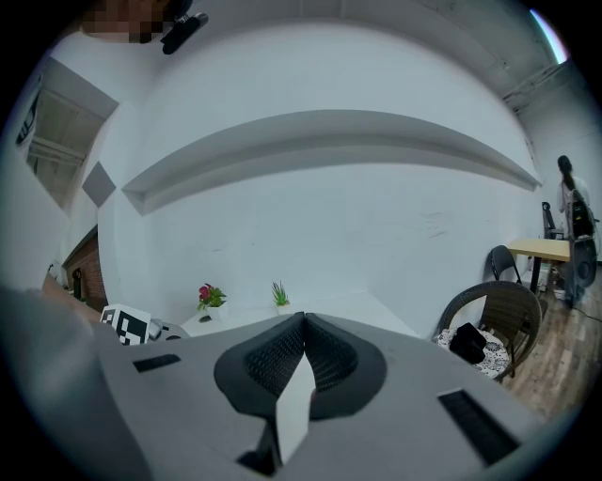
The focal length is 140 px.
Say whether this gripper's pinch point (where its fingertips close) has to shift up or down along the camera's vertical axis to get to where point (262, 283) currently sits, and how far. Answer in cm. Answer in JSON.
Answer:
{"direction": "down", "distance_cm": 12.1}

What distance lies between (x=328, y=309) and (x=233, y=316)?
1.227 ft

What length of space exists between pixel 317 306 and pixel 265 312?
20.5 cm

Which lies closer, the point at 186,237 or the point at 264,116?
the point at 264,116

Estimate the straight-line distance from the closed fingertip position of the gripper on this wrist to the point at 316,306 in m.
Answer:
0.46

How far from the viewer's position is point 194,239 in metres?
0.53

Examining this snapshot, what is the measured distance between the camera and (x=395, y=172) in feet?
1.68

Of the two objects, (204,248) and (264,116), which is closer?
(264,116)

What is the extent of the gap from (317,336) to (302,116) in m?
0.53

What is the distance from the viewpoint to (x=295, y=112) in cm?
33.8

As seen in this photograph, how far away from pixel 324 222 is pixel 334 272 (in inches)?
8.10

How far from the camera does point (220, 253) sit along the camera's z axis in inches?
21.22

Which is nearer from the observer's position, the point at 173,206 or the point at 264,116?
the point at 264,116

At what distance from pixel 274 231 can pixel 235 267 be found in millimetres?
221

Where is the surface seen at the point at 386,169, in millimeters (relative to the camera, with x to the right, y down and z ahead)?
(347, -302, 513)

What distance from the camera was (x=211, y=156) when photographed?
0.45 metres

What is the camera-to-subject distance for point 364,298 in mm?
518

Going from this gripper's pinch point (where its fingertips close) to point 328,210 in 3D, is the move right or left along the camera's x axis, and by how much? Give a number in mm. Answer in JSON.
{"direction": "right", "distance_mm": 103}

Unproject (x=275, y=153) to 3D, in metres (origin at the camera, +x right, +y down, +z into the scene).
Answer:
(-0.112, -0.344, 0.501)

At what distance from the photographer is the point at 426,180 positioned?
0.51 metres

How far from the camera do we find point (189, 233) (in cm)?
52.4

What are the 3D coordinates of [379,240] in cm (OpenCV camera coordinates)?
(31.0, 0.0, 54.2)

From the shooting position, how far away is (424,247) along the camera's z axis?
537 mm

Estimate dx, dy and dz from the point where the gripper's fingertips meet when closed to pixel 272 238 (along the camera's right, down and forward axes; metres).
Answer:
(-0.114, -0.064, 0.433)

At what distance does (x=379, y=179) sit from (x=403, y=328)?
535 mm
